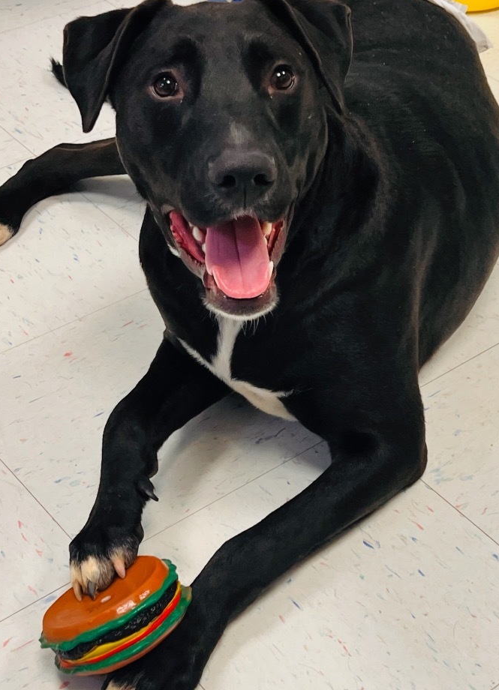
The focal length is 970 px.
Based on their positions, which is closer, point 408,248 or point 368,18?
point 408,248

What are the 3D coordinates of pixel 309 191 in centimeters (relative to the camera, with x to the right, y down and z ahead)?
(10, -26, 163)

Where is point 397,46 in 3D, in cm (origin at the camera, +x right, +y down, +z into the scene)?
(34, -68, 222)

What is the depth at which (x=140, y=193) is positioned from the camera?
1.69 meters

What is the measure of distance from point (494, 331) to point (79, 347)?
960 millimetres

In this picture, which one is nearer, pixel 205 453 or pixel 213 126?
pixel 213 126

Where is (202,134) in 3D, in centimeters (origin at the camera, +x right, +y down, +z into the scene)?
(-7, -32, 147)

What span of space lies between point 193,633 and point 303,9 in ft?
3.46

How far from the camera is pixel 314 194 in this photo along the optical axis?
1.63 metres

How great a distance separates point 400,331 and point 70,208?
1.18 meters

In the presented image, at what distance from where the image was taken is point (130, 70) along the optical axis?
1601 millimetres

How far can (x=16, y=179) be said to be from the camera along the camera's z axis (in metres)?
2.59

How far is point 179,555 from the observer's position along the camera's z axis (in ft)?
5.84

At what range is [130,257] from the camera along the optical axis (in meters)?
2.47

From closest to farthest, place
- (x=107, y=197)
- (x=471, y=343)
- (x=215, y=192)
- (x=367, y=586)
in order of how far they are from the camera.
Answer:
(x=215, y=192)
(x=367, y=586)
(x=471, y=343)
(x=107, y=197)

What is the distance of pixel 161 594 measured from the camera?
1.53 meters

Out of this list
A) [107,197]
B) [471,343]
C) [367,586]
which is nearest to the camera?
[367,586]

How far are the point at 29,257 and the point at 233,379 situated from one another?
0.90m

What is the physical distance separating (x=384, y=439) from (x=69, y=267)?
41.9 inches

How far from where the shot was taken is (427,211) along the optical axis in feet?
6.14

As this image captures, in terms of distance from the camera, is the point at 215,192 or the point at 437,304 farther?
the point at 437,304

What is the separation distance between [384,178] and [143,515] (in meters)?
0.78

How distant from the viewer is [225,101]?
1476 mm
